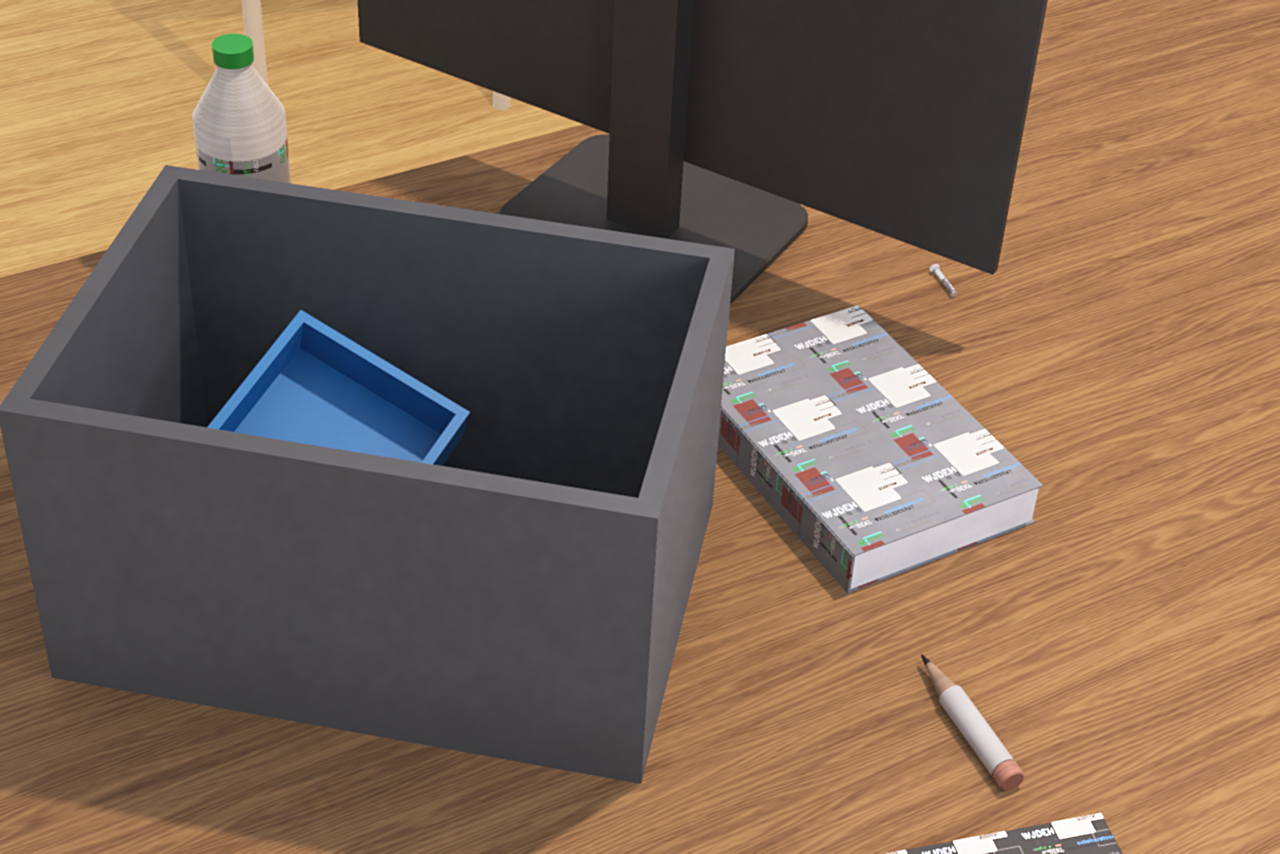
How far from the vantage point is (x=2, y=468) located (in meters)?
1.465

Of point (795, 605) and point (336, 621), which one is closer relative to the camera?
point (336, 621)

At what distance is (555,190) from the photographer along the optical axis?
1743mm

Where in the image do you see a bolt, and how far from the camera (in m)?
(941, 277), 1.677 m

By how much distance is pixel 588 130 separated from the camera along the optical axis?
183.5cm

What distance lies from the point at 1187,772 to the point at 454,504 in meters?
0.496

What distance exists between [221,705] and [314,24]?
7.828ft

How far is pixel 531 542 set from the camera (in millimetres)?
1158

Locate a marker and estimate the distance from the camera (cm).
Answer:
[975,730], 129.4 cm

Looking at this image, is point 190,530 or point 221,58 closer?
point 190,530

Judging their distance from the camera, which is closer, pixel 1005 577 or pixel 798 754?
pixel 798 754

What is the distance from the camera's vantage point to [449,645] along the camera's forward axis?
1.225 m

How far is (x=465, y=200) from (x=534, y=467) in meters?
0.366

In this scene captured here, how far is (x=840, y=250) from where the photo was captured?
1.711 metres

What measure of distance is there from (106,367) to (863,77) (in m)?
0.594

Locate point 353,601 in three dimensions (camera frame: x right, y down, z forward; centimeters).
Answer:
(-16.7, 10.2, 121.7)

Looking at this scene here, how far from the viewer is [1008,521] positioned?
145.2cm

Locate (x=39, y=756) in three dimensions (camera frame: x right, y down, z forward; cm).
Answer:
(-36.5, 20.0, 126.7)

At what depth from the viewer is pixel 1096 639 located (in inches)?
54.35
